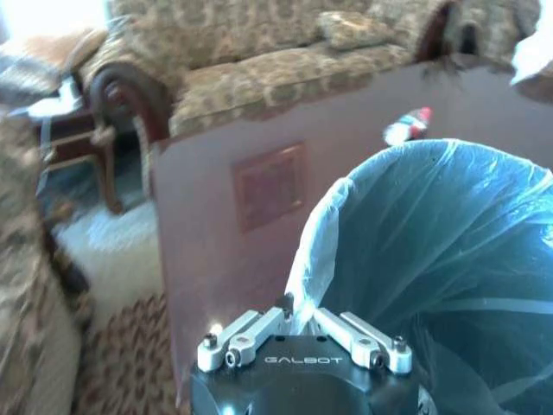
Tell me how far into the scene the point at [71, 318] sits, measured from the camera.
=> 106.0 cm
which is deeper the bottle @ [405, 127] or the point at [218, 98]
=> the point at [218, 98]
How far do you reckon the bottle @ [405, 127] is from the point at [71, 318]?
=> 133.0 cm
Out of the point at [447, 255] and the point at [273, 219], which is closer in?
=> the point at [447, 255]
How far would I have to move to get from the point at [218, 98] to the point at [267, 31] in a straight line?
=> 78.1 cm
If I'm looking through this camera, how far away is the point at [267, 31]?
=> 205.7 cm
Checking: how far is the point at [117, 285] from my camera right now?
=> 134.2 cm
